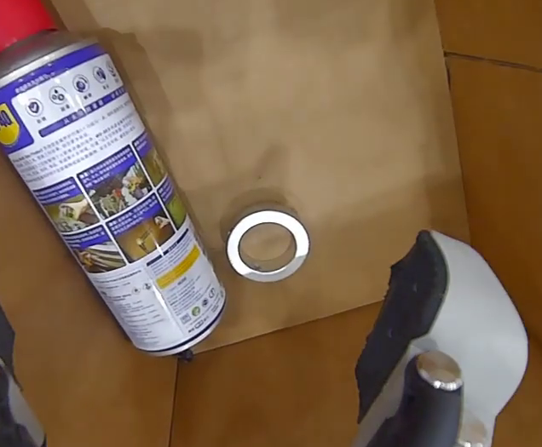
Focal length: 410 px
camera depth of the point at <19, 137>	15 centimetres
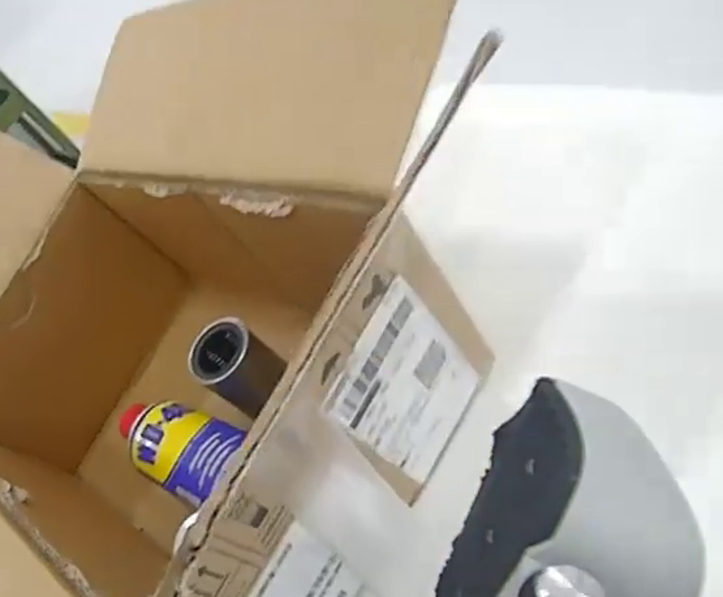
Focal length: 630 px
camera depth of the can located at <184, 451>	40 centimetres
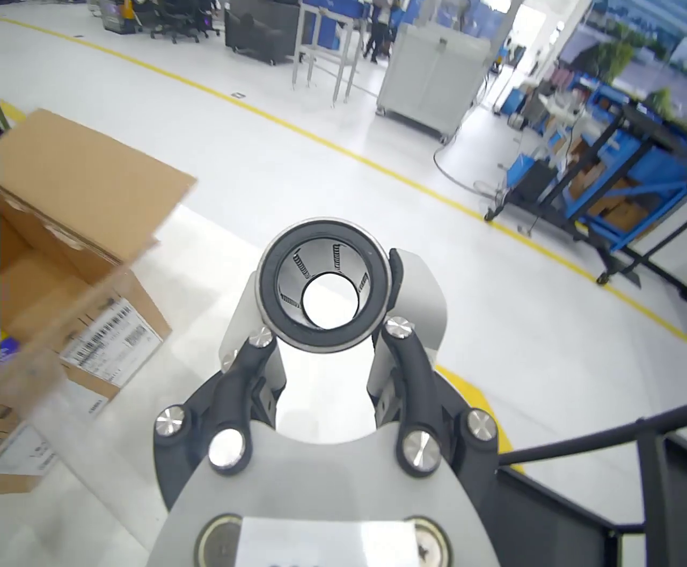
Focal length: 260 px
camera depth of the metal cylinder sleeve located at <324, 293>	47 centimetres
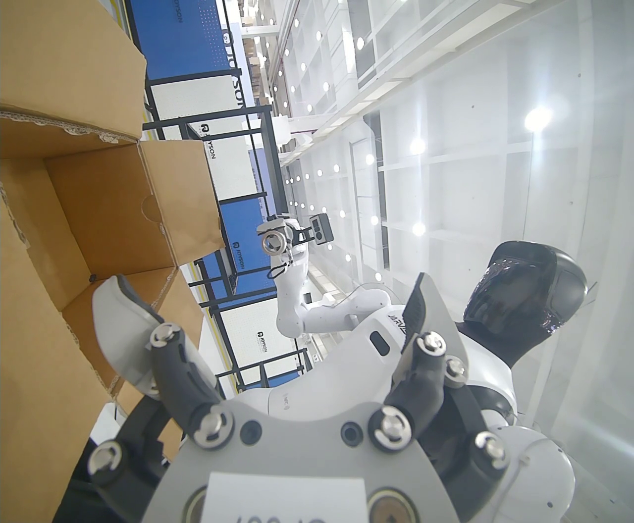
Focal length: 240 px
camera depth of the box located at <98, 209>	39 centimetres
